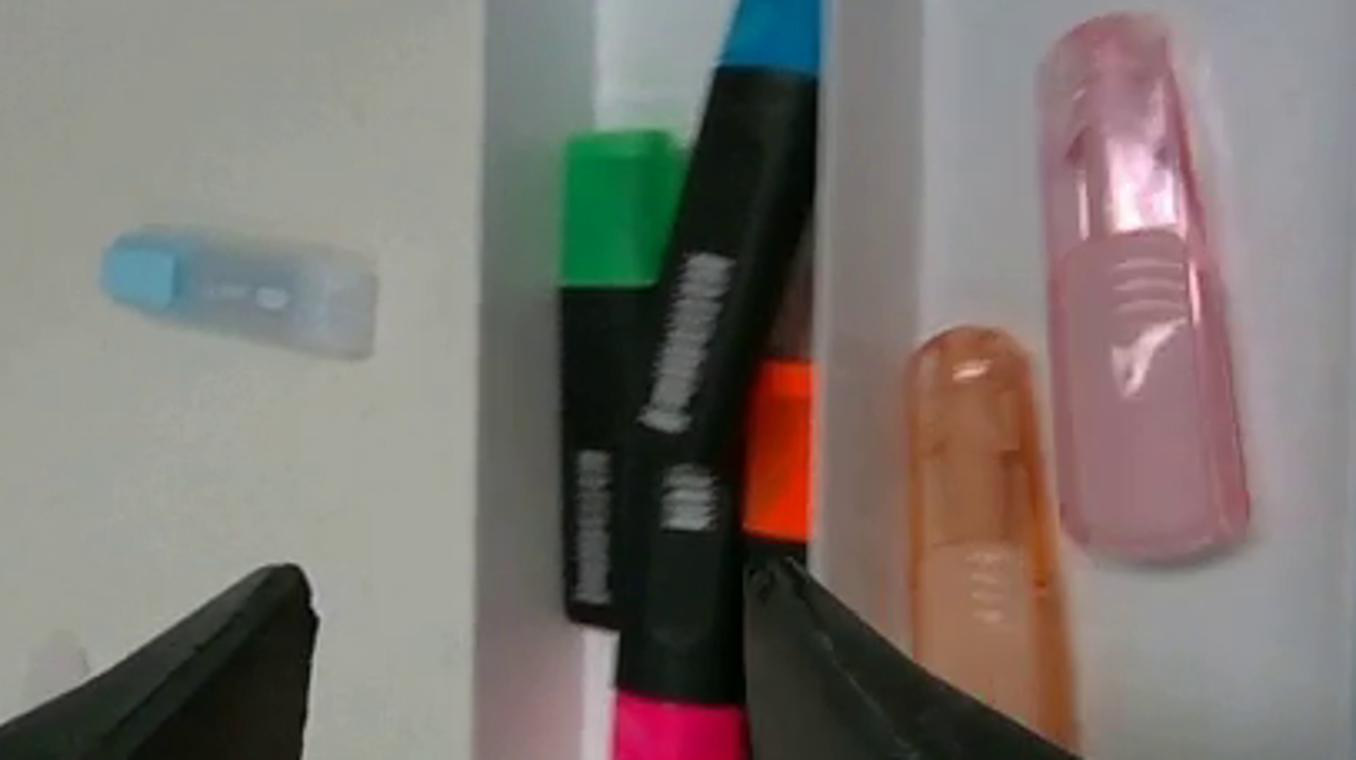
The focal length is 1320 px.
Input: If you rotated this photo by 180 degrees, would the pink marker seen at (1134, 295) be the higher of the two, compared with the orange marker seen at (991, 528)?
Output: no
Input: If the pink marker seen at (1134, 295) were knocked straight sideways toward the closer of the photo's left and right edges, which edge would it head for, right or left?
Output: right
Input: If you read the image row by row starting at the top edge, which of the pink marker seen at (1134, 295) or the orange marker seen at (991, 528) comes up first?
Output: the pink marker
